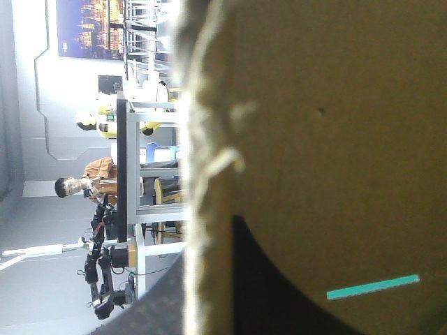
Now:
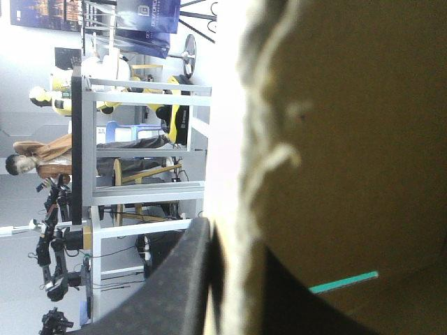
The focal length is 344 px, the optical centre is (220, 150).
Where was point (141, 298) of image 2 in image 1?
on the gripper
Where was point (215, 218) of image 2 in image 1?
moved
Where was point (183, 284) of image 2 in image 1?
on the gripper
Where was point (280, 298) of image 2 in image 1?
on the gripper
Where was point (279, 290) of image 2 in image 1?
on the gripper
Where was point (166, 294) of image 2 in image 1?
on the gripper
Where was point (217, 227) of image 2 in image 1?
moved
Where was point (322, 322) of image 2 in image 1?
on the gripper
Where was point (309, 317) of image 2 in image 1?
on the gripper
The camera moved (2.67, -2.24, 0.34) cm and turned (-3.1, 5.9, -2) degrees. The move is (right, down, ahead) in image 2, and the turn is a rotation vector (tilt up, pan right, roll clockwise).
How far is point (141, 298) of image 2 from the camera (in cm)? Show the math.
Same point in image 1: it moves with the camera, so can't triangulate
Depth by eye ≈ 7.0 cm
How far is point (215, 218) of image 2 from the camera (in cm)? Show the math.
Same point in image 1: it moved, so can't triangulate
Depth by eye ≈ 10.4 cm
